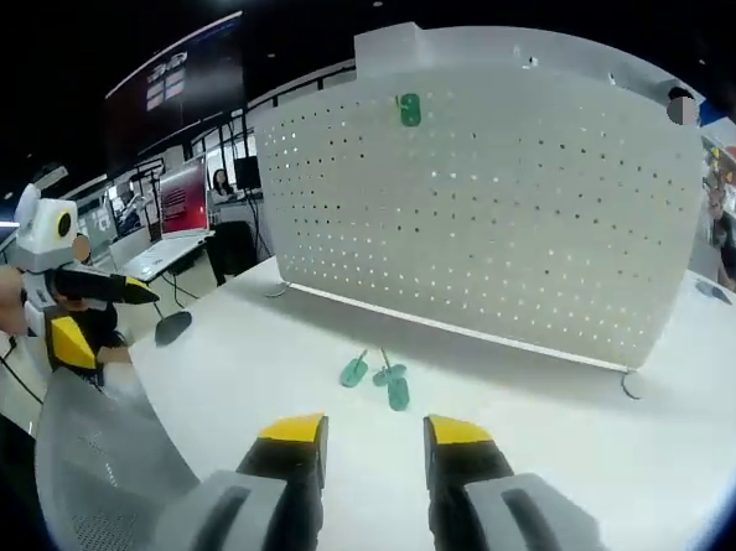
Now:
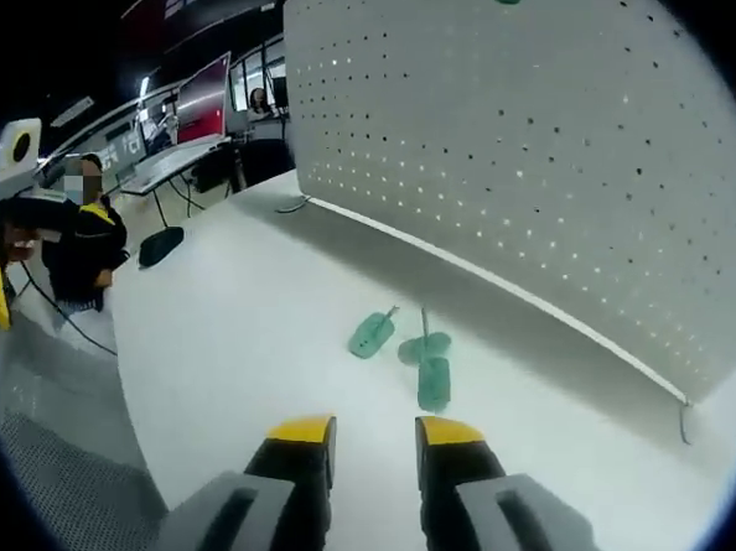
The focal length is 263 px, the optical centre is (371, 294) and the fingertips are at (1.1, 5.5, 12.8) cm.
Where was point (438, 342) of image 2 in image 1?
[397, 369]
